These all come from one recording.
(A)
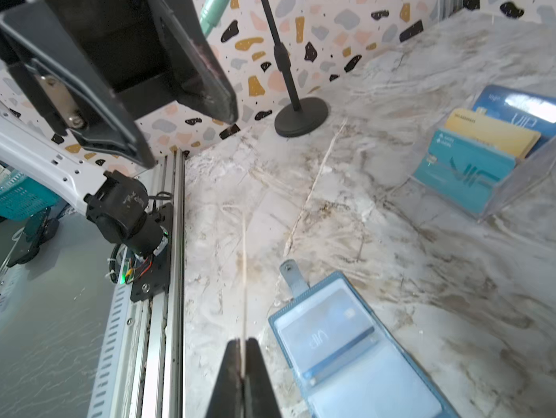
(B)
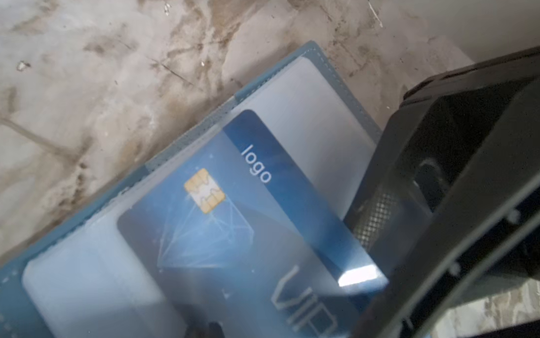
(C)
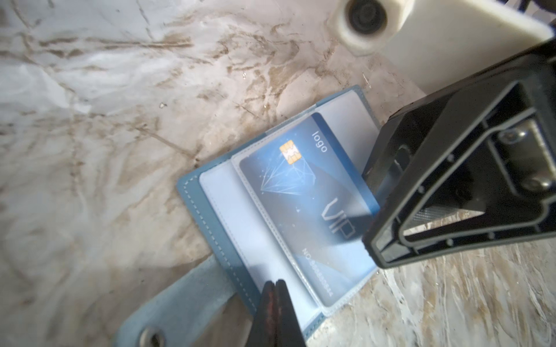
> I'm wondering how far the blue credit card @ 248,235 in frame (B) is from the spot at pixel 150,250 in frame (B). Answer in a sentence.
That's roughly 2.9 cm.
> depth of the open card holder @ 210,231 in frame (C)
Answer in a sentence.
The open card holder @ 210,231 in frame (C) sits about 10.1 cm away.
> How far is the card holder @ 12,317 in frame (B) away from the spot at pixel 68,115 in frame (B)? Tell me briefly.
About 5.8 cm.
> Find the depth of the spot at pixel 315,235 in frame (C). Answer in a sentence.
The spot at pixel 315,235 in frame (C) sits about 10.4 cm away.
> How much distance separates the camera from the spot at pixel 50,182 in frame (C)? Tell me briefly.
8.7 cm from the camera.
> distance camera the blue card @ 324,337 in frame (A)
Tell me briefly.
Maybe 29.5 cm.
